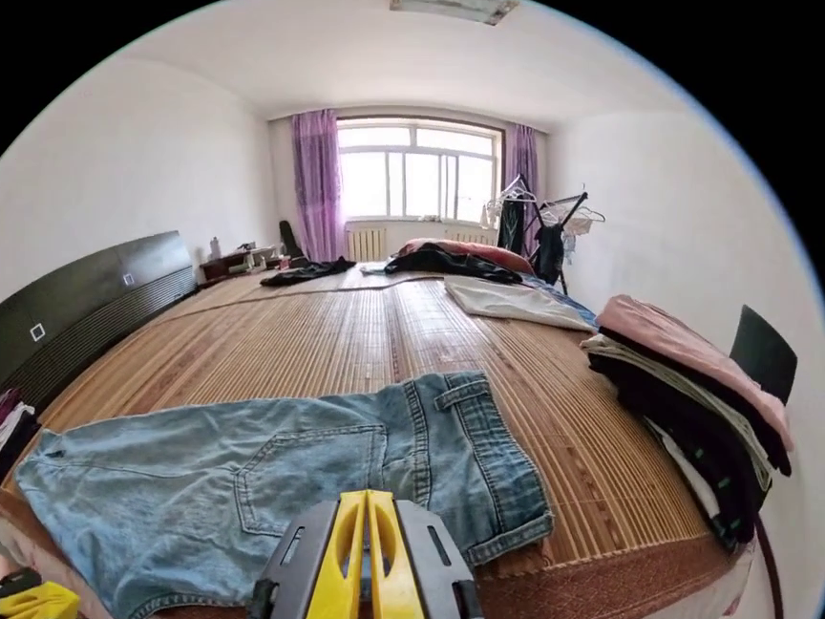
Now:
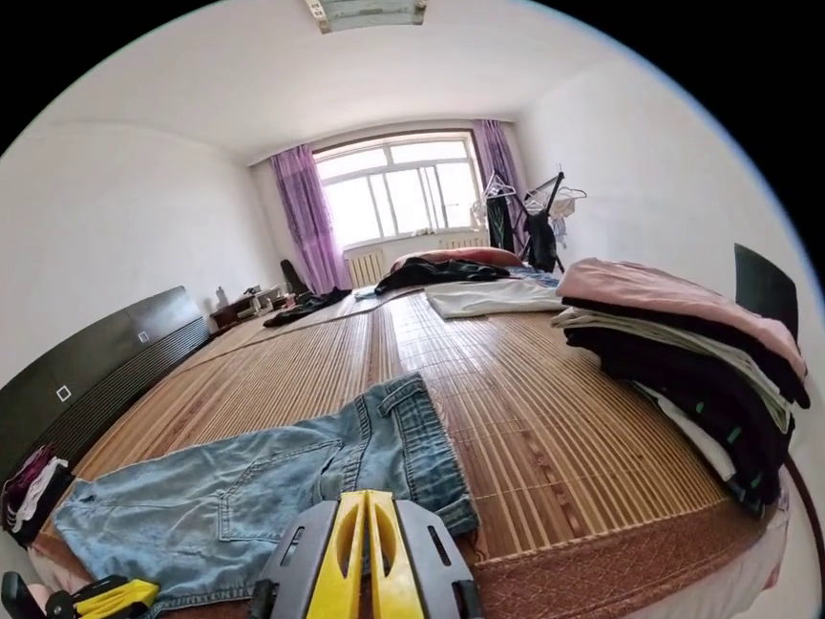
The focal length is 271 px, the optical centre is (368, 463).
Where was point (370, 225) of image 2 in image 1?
[379, 202]
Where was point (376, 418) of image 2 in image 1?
[432, 411]
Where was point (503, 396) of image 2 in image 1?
[537, 407]
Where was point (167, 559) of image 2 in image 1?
[162, 542]
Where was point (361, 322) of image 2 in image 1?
[374, 298]
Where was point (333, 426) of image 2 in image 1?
[371, 408]
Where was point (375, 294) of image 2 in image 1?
[385, 272]
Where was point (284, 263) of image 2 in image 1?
[282, 223]
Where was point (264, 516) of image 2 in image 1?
[300, 504]
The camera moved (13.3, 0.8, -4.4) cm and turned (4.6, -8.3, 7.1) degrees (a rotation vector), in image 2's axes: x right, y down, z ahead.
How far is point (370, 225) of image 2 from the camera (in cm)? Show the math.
Same point in image 1: (379, 202)
Lens distortion: too large to triangulate
Depth ≈ 397.0 cm
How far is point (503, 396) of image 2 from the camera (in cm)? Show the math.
Same point in image 1: (537, 407)
Lens distortion: too large to triangulate
Depth ≈ 45.3 cm
